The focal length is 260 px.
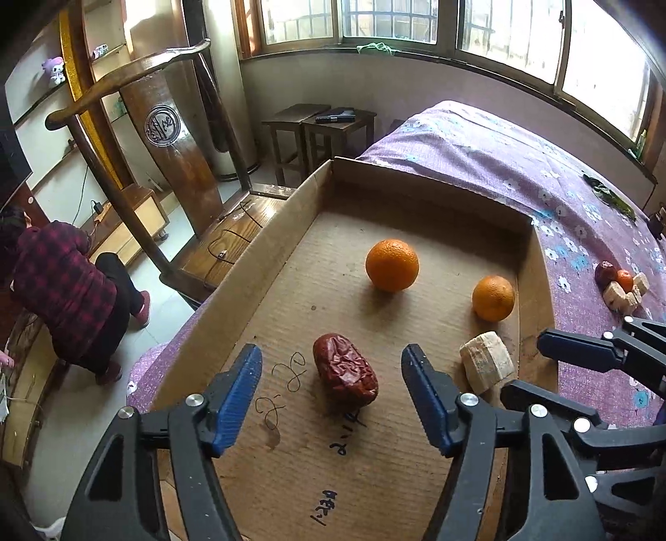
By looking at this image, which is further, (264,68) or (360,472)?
(264,68)

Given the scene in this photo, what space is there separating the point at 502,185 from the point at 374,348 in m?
0.31

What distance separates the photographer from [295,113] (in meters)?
1.27

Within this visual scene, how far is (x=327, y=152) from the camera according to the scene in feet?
4.67

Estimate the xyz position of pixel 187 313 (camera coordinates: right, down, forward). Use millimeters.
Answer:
(-685, 152, 1066)

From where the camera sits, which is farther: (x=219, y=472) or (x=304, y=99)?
(x=304, y=99)

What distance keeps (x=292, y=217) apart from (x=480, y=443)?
188mm

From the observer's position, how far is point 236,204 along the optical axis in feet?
2.32

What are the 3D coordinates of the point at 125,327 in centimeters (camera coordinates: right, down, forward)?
(-90.4, 20.2, 83.4)

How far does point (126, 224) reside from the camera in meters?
0.41

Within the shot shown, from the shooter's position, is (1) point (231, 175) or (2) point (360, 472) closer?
(2) point (360, 472)

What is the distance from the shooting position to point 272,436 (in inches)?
4.93

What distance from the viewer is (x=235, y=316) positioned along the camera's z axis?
158 mm

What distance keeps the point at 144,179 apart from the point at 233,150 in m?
1.28

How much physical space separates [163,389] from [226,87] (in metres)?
1.78

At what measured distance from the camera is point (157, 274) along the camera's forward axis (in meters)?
1.21

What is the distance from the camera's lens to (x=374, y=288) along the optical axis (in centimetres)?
18.2

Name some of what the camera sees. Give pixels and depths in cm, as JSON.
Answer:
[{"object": "shallow cardboard box", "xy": [267, 266], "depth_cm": 18.0}, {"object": "date", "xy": [346, 369], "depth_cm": 12.3}, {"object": "purple flowered cloth", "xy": [491, 158], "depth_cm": 31.1}]
